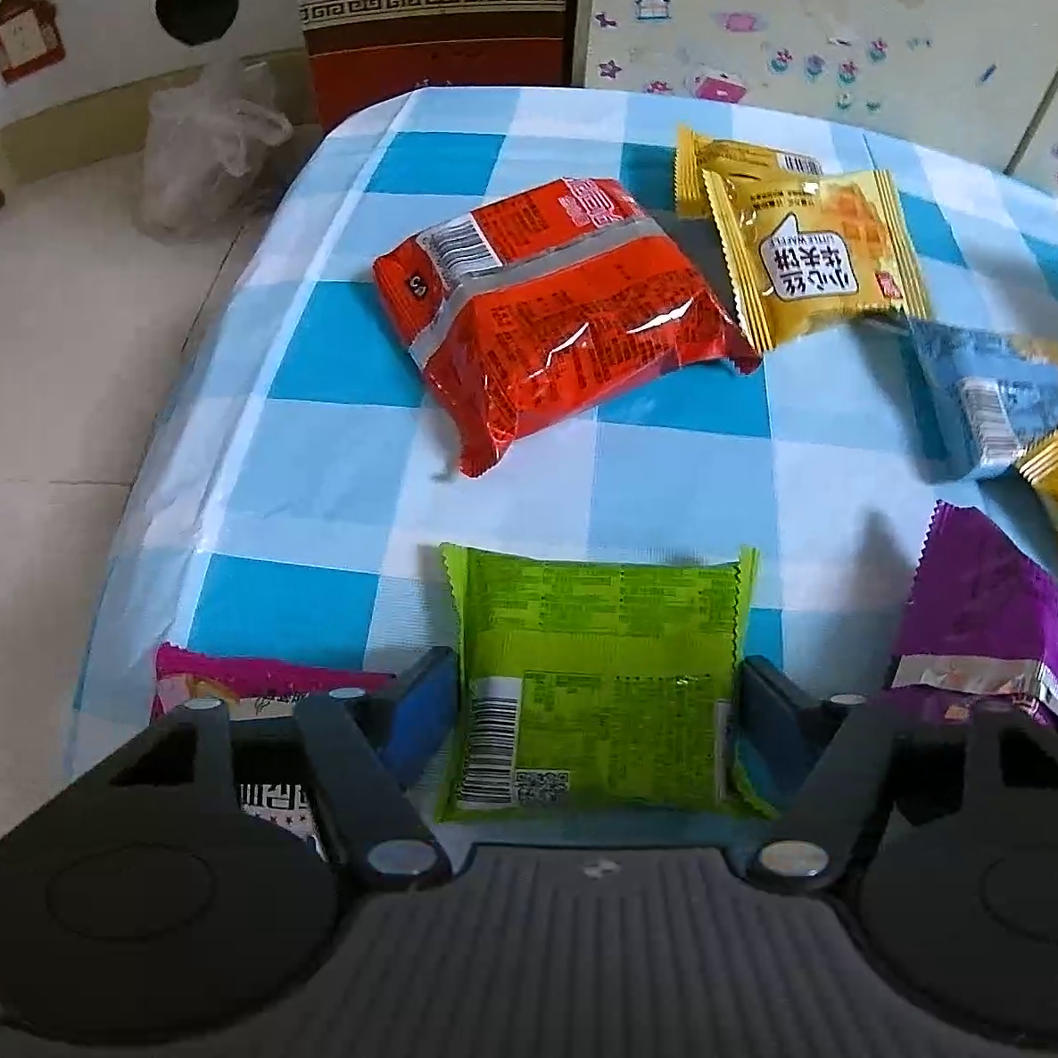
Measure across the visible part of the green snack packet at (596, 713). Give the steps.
Physical span ≈ 5.8 cm
Edge pixels: (595, 808), (598, 563)
Apparent span = √((598 − 595)² + (808 − 563)²) = 245 px
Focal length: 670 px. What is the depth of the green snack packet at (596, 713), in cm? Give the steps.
Distance from the camera = focal length × physical span / apparent span = 670 × 5.8 / 245 = 15.9 cm
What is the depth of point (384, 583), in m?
0.17
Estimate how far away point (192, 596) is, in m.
0.17
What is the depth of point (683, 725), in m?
0.14
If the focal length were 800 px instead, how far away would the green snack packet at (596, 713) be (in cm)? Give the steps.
Distance from the camera = focal length × physical span / apparent span = 800 × 5.8 / 245 = 18.9 cm
